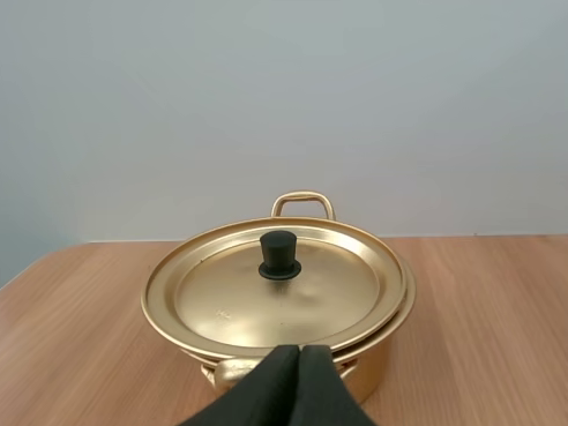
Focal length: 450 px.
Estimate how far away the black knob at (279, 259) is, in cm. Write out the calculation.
Real span ≈ 3.1 cm
Edge pixels: (279, 231), (279, 279)
Span in the image = 279 − 231 = 48 px
Depth = focal length × real span ÷ span in the image = 450 × 3.1 ÷ 48 = 29.1 cm
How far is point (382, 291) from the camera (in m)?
0.28
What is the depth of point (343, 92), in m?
0.42
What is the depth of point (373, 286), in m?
0.29
